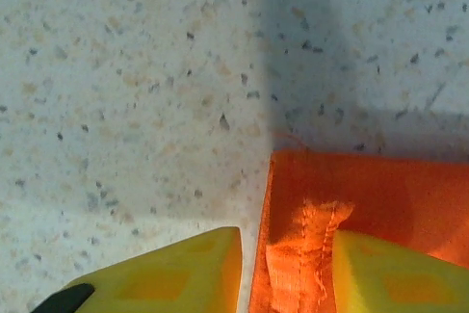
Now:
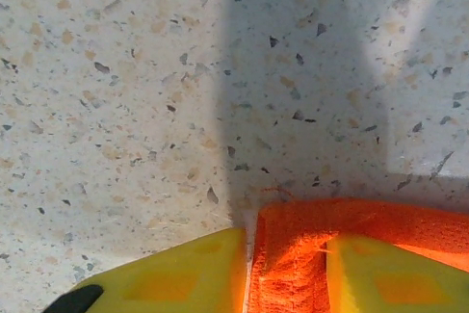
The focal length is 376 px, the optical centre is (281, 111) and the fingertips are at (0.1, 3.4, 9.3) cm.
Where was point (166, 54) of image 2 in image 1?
out of view
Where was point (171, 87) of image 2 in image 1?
[191, 15]
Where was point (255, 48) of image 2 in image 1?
out of view
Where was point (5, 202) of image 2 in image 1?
[25, 128]
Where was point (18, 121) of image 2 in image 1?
[44, 46]
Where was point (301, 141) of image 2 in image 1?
[309, 69]
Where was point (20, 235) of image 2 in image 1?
[38, 161]
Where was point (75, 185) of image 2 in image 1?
[94, 111]
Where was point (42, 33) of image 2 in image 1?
out of view
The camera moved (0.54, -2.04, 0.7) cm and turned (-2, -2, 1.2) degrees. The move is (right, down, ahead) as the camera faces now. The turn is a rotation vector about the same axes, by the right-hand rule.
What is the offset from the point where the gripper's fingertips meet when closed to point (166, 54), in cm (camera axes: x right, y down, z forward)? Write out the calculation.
In image 1: out of view, so can't triangulate
Depth ≈ 8.0 cm
Right of the camera = (x − centre x) × depth ÷ focal length = (166 − 281) × 8.0 ÷ 376 = -2.4 cm
Down from the camera = (y − centre y) × depth ÷ focal length = (54 − 111) × 8.0 ÷ 376 = -1.2 cm
From the fingertips = (right, down, depth) − fingertips = (-2.4, -1.2, 8.0) − (0.1, 3.4, 9.3) = (-2.5, -4.6, -1.3) cm
Between the fingers? no
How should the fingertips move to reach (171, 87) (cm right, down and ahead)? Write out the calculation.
In image 1: (191, 15)
Lens distortion: small
Corrected for the turn = (191, 15) rotated by (2, 2, -1.2) degrees = (202, 3)
Disparity in y = 3 − 87 = -84 px
Pixels from centre = 3 − 111 = -108 px
Depth = (focal length × move down − pixels from centre × move ahead) ÷ disparity = (376 × (-2.04) − (-108) × 0.7) ÷ (-84) = (-767.04 − (-75.6)) ÷ (-84) = -691.44 ÷ (-84) = 8.2 cm
Right of the camera = (x − centre x) × depth ÷ focal length = (171 − 281) × 8.2 ÷ 376 = -2.4 cm
Down from the camera = (y − centre y) × depth ÷ focal length = (87 − 111) × 8.2 ÷ 376 = -0.5 cm
From the fingertips = (right, down, depth) − fingertips = (-2.4, -0.5, 8.2) − (0.1, 3.4, 9.3) = (-2.5, -3.9, -1.1) cm
Between the fingers? no
